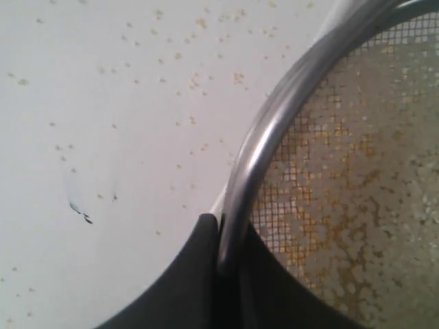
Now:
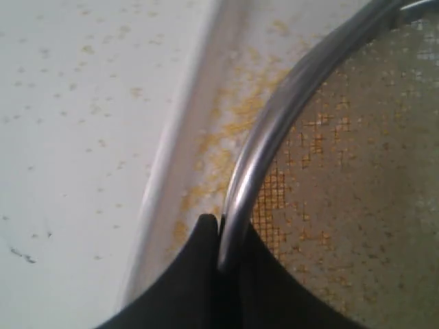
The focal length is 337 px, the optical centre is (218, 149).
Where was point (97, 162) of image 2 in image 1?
[182, 137]
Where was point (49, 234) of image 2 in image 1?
[114, 198]
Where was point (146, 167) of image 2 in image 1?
[228, 154]
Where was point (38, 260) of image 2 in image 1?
[96, 222]
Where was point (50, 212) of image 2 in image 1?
[122, 175]
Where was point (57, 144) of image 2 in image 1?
[147, 108]
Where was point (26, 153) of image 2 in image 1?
[113, 109]
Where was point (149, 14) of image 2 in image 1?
out of view
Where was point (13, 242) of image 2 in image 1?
[75, 197]
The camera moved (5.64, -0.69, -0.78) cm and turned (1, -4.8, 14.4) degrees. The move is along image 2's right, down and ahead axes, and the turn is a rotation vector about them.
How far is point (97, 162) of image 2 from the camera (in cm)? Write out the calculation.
In image 1: (182, 137)
Lens distortion: small
Without the rotation = (182, 137) rotated by (-1, 4.8, -14.4) degrees = (209, 149)
Parallax in x = 209 - 97 = 112 px
Pixels from centre = 209 - 218 = -9 px
Depth = (focal length * move right - pixels from centre * move ahead) / parallax = (337 * 5.64 - (-9) * (-0.78)) / 112 = (1900.68 - 7.02) / 112 = 1893.66 / 112 = 16.9 cm
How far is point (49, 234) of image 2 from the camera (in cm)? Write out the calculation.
In image 1: (114, 198)
Lens distortion: small
Without the rotation = (114, 198) rotated by (-1, 4.8, -14.4) degrees = (159, 223)
Parallax in x = 159 - 49 = 110 px
Pixels from centre = 159 - 218 = -59 px
Depth = (focal length * move right - pixels from centre * move ahead) / parallax = (337 * 5.64 - (-59) * (-0.78)) / 110 = (1900.68 - 46.02) / 110 = 1854.66 / 110 = 16.9 cm
